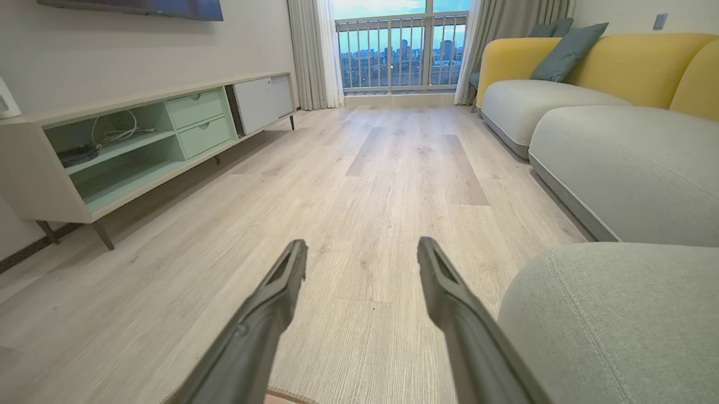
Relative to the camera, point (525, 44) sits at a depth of 7.7 feet.
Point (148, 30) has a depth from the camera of 5.0 feet.
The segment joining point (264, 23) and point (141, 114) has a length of 6.6 feet.
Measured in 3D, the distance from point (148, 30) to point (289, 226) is 4.7 feet.
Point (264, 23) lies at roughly 9.2 feet from the camera.
